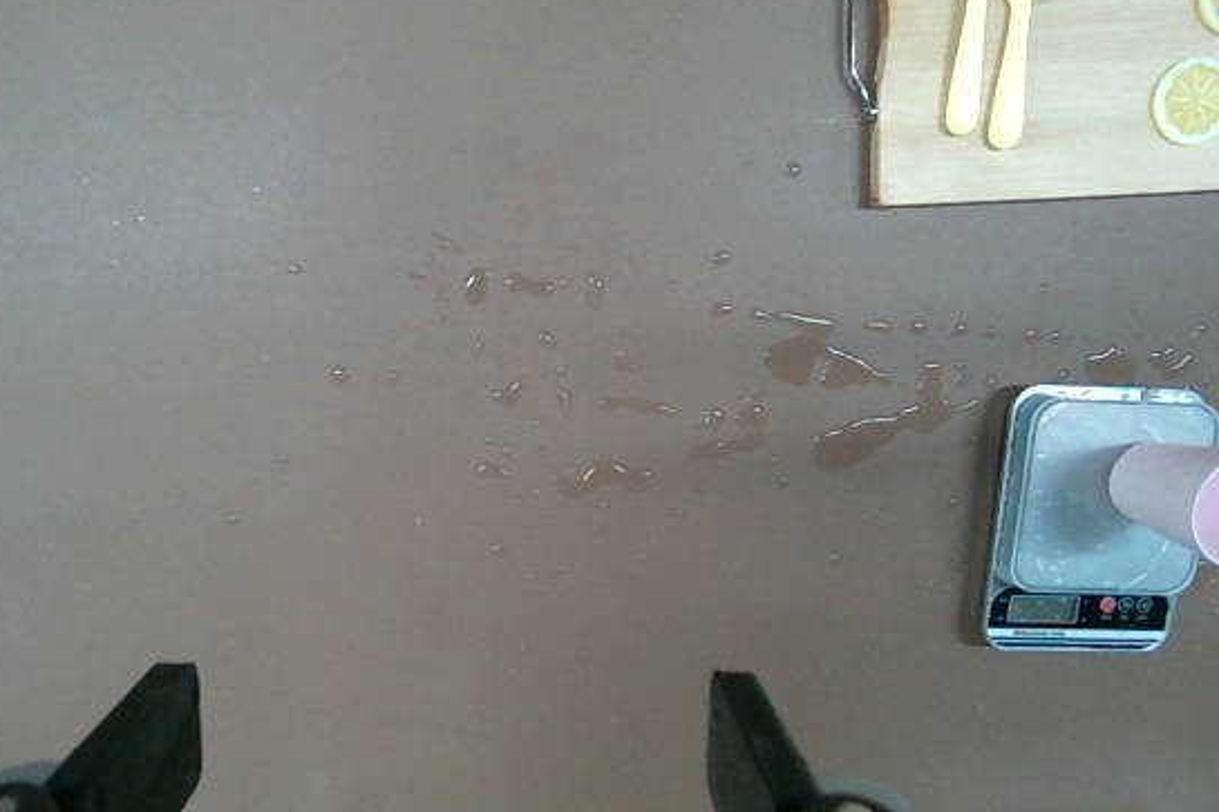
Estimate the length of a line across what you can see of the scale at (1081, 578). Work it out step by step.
Actual span: about 20.3 cm
Edges: (1086, 650), (1116, 387)
Span in the image = sqrt((1116 - 1086)^2 + (650 - 387)^2) = 265 px
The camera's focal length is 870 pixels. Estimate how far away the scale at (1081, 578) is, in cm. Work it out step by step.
Distance from the camera = focal length * actual span / span in the image = 870 * 20.3 / 265 = 66.6 cm
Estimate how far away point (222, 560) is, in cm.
63.2
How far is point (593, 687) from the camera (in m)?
0.663
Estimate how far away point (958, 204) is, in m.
0.616
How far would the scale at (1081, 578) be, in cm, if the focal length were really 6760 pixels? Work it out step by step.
Distance from the camera = focal length * actual span / span in the image = 6760 * 20.3 / 265 = 517.8 cm
